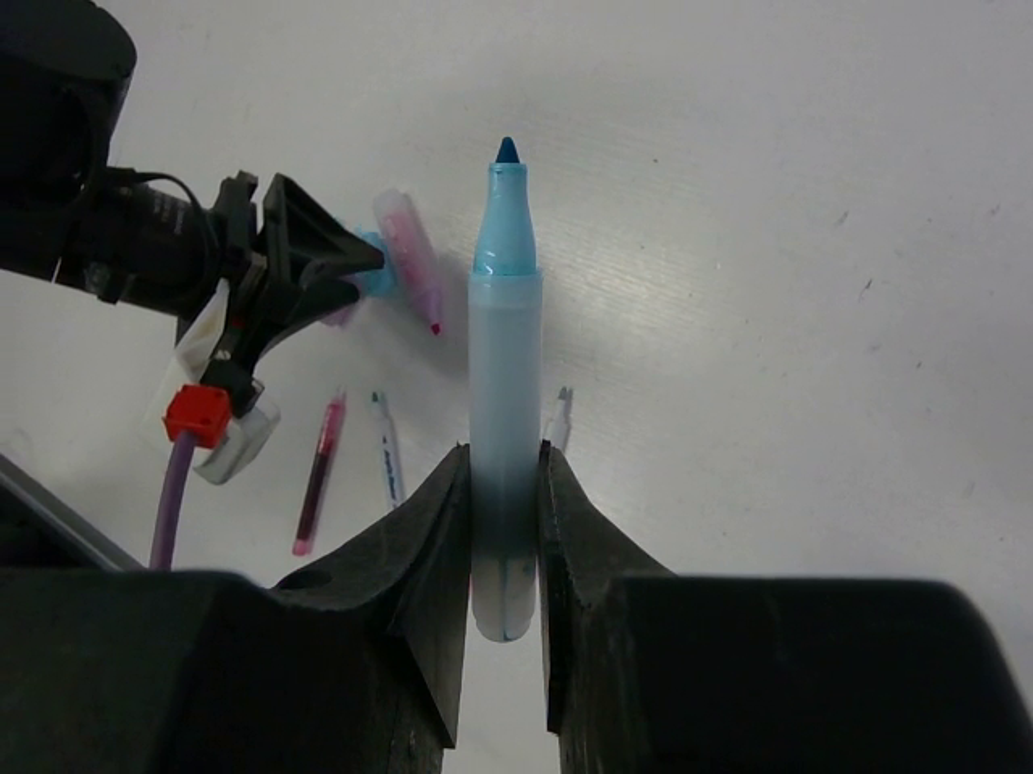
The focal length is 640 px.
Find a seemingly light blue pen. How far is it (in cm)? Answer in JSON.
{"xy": [504, 274], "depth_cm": 11.6}
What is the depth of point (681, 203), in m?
0.34
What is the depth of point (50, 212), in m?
0.26
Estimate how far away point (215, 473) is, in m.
0.27
